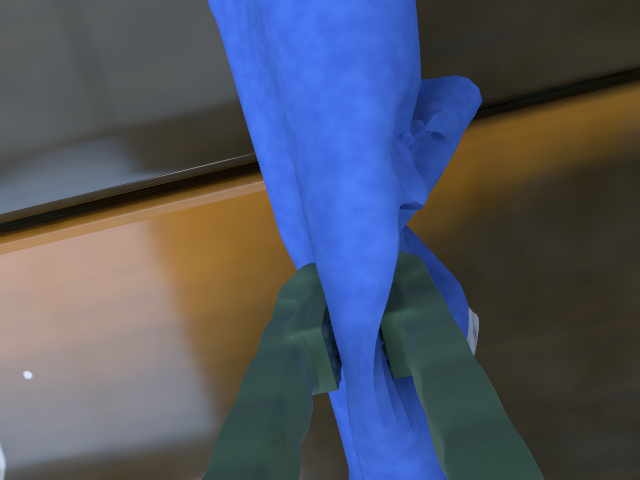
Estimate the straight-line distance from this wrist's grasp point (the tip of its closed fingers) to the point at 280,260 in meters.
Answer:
0.110

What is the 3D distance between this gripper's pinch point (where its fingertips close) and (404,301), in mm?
35

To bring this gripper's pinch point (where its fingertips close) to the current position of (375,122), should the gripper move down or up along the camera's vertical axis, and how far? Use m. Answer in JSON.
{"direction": "up", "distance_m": 0.043}

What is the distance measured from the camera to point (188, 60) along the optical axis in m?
0.252

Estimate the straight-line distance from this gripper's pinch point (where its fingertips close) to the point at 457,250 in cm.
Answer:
11.4

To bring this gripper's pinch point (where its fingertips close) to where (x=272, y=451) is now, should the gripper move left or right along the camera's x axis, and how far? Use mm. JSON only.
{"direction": "left", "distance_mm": 19}

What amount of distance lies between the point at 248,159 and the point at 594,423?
224 millimetres

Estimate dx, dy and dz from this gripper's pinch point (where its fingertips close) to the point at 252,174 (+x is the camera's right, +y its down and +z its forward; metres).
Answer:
(-0.043, -0.049, 0.099)

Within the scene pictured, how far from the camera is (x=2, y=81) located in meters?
0.259

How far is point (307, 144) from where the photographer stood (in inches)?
5.22

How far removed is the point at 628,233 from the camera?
0.868 feet

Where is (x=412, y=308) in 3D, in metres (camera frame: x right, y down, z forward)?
(0.022, 0.016, 0.134)

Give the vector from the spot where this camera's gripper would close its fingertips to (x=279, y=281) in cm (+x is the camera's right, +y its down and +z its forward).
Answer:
(-3.1, 0.3, 10.9)

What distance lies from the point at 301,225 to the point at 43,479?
25.4cm

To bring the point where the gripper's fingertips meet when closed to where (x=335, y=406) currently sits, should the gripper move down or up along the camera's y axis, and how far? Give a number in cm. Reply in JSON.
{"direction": "down", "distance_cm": 4.2}

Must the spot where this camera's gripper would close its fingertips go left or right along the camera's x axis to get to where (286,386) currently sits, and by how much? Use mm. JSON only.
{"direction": "left", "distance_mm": 18}

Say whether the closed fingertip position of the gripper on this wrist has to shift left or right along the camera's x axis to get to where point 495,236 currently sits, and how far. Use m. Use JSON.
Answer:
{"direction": "right", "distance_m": 0.072}

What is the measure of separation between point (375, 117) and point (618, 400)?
0.798 ft

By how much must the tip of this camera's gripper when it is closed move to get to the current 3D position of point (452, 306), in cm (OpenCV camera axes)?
(3.5, 0.6, 2.4)

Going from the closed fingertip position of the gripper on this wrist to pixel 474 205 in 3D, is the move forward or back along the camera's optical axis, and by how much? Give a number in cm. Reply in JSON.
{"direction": "forward", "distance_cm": 9.2}
